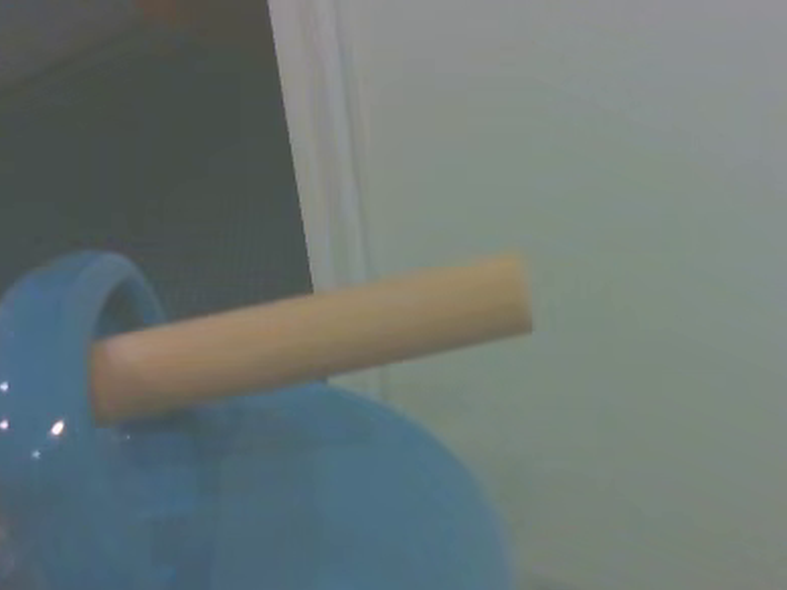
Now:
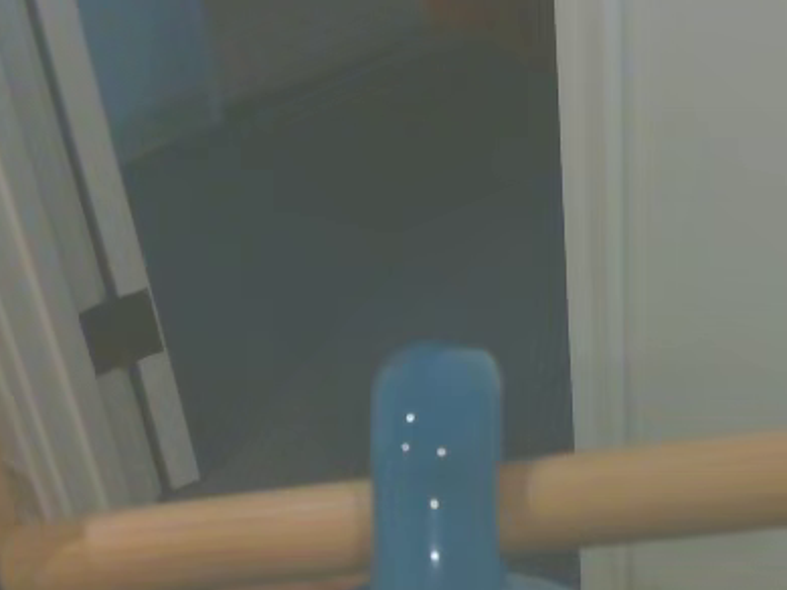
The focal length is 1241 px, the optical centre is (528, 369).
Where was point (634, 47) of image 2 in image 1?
[351, 22]
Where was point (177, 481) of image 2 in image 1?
out of view
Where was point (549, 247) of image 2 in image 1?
[291, 238]
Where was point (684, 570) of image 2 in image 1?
hidden
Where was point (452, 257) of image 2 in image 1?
[190, 255]
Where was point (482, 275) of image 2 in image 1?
[224, 272]
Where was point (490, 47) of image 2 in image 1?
[209, 40]
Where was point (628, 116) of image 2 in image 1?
[352, 90]
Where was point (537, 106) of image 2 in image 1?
[264, 97]
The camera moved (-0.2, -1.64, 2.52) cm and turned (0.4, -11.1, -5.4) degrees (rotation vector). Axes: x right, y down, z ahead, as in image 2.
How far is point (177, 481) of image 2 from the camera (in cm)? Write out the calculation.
Same point in image 1: out of view, so can't triangulate
Depth by eye: about 180.2 cm
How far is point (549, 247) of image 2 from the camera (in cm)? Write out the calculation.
Same point in image 1: (291, 238)
Lens distortion: small
Corrected for the turn = (291, 238) rotated by (-0.4, 11.1, 5.4) degrees = (547, 239)
Disparity in y = 239 - 247 = -8 px, too small to triangulate
Depth by eye: about 227.5 cm
